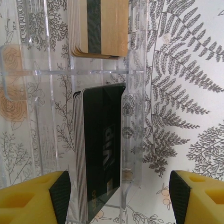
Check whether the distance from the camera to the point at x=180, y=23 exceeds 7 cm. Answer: yes
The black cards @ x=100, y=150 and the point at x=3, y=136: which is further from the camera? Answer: The point at x=3, y=136.
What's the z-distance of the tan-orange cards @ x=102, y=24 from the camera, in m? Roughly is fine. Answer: 0.10 m or so.
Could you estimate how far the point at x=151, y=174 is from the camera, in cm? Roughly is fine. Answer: The depth is 15 cm.
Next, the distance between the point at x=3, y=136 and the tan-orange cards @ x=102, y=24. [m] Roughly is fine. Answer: My estimate is 0.17 m.
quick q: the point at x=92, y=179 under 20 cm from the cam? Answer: yes
